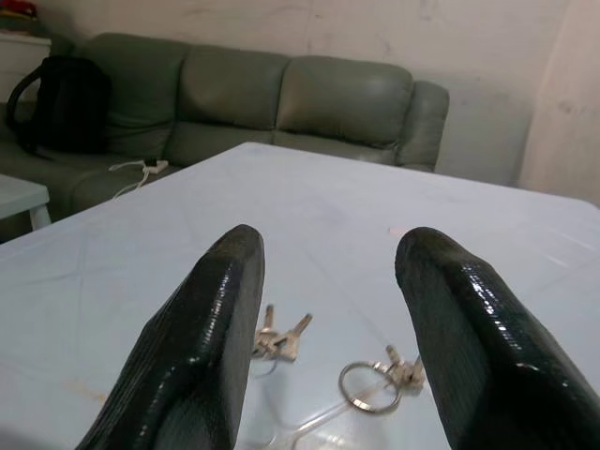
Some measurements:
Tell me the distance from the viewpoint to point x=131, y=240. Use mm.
387
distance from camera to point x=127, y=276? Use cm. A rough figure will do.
33
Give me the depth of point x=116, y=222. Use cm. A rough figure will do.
42
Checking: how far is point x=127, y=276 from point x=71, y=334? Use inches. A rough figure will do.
3
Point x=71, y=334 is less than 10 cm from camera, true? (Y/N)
N
